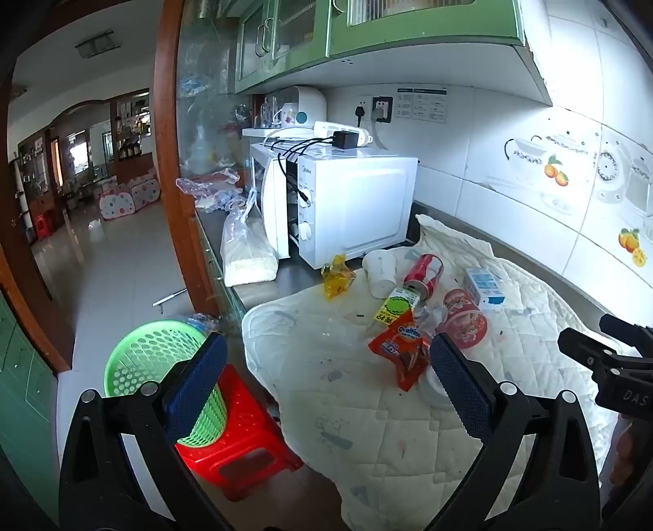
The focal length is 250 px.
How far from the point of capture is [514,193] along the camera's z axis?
44.4 centimetres

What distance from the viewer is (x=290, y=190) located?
1.722ft

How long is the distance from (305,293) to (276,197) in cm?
20.9

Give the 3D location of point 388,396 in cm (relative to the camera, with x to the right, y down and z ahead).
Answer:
(8.2, 18.4, 31.0)

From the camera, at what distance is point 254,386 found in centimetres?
103.7

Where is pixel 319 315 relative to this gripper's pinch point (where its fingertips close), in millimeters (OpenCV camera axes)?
(-18, 56, 315)

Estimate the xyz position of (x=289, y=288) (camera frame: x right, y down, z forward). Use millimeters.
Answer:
(-82, 50, 514)

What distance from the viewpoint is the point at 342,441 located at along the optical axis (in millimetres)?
254

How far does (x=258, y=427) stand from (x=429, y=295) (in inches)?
20.26

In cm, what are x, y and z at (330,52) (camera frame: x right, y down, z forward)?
(0.3, -40.9, 35.7)

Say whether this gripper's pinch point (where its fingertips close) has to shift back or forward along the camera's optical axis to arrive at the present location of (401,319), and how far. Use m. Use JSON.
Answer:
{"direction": "forward", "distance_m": 0.213}

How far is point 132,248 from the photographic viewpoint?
6.873 ft

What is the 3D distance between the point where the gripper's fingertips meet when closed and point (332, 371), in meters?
0.25

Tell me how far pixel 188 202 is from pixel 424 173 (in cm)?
98.9

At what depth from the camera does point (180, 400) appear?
0.215 ft

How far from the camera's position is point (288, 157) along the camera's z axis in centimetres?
49.1

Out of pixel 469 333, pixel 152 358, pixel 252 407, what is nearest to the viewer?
pixel 469 333

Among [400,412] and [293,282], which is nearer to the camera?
[400,412]

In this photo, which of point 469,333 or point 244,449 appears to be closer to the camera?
point 469,333

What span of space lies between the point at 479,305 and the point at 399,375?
0.827 feet

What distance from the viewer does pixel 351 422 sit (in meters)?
0.28

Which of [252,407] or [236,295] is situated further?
[252,407]

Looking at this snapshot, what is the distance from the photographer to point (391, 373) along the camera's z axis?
343 mm

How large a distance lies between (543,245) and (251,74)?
102.6cm

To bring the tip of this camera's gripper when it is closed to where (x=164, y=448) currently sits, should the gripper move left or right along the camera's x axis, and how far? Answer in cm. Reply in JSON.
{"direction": "left", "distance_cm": 4.4}

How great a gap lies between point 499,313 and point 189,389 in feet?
1.87

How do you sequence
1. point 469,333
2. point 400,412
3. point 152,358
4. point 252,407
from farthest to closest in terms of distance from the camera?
point 252,407
point 152,358
point 469,333
point 400,412
